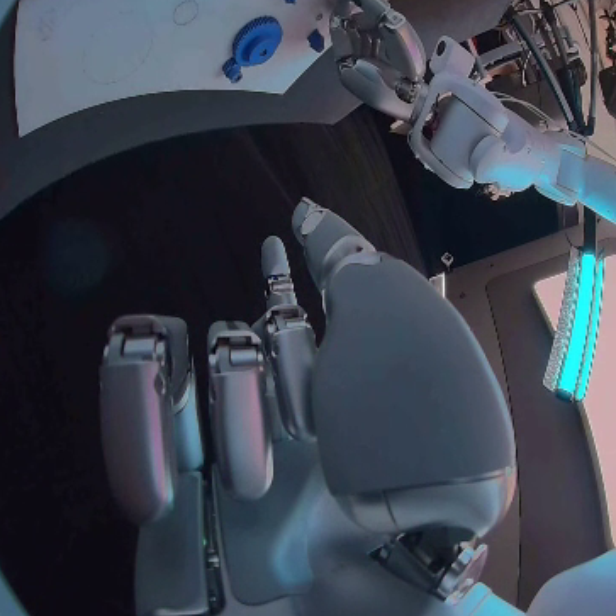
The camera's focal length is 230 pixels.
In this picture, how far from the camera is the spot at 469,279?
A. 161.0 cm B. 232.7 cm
B
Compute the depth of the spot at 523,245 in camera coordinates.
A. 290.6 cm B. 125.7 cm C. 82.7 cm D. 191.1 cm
D
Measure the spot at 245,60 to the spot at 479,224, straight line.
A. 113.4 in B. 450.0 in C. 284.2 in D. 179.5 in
A
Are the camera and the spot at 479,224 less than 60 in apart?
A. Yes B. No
B
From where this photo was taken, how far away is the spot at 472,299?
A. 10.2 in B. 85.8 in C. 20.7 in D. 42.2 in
B
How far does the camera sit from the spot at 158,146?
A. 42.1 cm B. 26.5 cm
B
